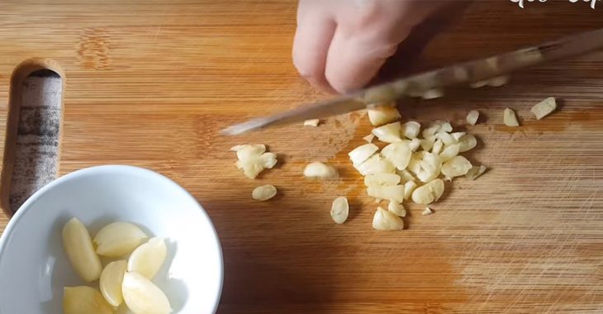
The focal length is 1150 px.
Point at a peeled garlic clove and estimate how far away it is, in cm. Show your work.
Position in the image: (81, 250)
Edge pixels: (69, 220), (92, 280)
Apparent size = √((92 − 69)² + (280 − 220)²) = 64 px
Real size ≈ 2.7 cm
Distance = focal length × real size ÷ apparent size = 1150 × 2.7 ÷ 64 = 48.5 cm
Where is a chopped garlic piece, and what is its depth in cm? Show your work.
Position in the image: (386, 192)
Edge pixels: (367, 190), (403, 194)
Apparent size = √((403 − 367)² + (194 − 190)²) = 36 px
Real size ≈ 1.7 cm
Distance = focal length × real size ÷ apparent size = 1150 × 1.7 ÷ 36 = 54.3 cm
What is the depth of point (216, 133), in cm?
52.6
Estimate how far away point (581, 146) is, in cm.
53.2
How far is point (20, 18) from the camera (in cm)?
54.0
